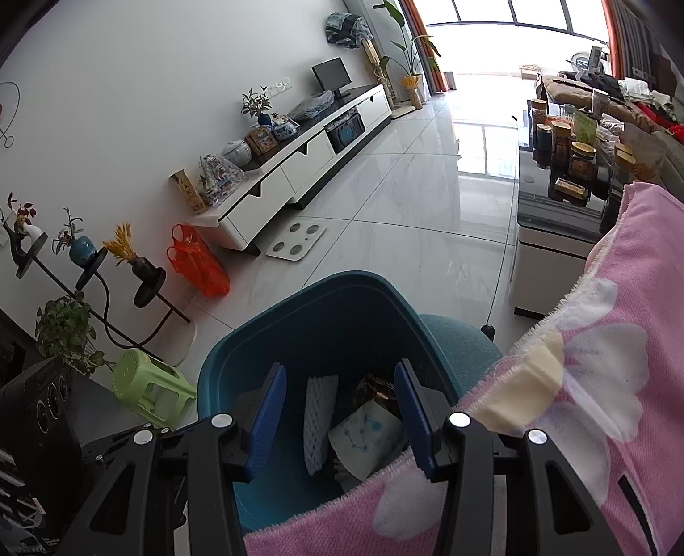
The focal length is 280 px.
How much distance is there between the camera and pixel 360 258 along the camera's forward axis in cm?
120.3

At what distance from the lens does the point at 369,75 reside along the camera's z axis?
2.300 meters

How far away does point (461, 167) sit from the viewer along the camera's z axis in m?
1.461

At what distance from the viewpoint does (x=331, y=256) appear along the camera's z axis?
1272 mm

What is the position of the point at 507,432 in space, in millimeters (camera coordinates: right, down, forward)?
(65, 58, 80)

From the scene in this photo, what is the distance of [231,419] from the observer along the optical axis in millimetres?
71

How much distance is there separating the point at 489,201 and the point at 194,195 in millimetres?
1537

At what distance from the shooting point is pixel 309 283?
1.203 meters

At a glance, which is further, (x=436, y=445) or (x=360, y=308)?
(x=360, y=308)

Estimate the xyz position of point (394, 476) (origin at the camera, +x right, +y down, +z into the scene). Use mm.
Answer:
(22, 80, 89)

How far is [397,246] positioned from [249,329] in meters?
1.005

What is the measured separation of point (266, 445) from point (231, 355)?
188 mm

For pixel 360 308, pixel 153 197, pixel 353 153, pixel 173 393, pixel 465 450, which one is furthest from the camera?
pixel 353 153

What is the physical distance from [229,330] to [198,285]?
34.4cm

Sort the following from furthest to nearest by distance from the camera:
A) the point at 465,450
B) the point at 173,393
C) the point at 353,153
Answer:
the point at 353,153
the point at 173,393
the point at 465,450

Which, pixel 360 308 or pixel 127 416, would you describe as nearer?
pixel 360 308

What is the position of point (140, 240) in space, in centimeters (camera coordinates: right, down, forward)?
(-107.8, -22.9, 117.8)

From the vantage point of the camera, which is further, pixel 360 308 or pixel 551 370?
pixel 360 308

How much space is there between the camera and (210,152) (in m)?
1.394

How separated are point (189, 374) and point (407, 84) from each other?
3.066m

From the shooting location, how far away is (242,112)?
147.7 cm

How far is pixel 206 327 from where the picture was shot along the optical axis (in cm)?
126.1

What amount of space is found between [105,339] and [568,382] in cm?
170.6
